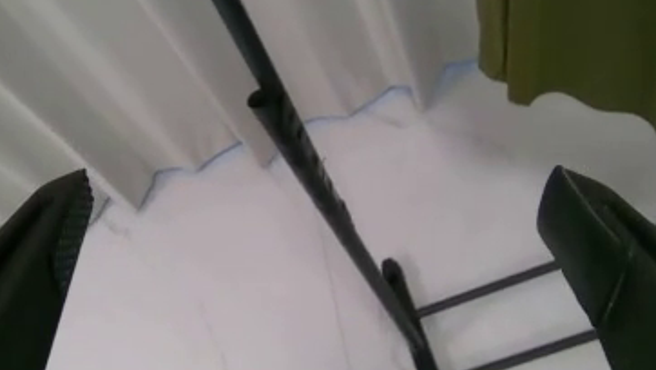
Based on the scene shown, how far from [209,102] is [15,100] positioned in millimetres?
441

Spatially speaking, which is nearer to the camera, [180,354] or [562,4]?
[562,4]

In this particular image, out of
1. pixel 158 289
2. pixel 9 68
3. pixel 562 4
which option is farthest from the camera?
pixel 158 289

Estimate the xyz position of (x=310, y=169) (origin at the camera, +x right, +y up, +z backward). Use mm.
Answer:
(-18, 15, -587)

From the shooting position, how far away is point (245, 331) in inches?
50.44

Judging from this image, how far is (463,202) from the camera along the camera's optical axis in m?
1.297

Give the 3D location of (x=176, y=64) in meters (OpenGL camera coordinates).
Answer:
(-0.342, 0.271, -1.306)

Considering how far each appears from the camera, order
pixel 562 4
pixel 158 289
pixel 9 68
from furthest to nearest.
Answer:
1. pixel 158 289
2. pixel 9 68
3. pixel 562 4

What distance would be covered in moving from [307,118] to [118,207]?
1.928ft

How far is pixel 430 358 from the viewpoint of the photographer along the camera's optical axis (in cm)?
109.0

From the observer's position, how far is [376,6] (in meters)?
1.272

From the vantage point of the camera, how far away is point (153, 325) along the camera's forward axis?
1.364 metres

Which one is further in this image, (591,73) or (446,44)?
(446,44)

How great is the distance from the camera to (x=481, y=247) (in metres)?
1.228

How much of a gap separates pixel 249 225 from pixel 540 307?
67.8 centimetres

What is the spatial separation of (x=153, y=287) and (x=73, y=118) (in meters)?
0.453

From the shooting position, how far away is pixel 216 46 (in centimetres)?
127.8

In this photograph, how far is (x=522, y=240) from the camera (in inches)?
47.54

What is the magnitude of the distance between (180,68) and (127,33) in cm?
14.6

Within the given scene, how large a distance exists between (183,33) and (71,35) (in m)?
0.239

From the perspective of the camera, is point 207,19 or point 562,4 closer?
point 562,4

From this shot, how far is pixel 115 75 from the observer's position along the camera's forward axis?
1.290 m

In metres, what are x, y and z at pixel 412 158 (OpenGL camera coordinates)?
(0.192, 0.060, -1.401)
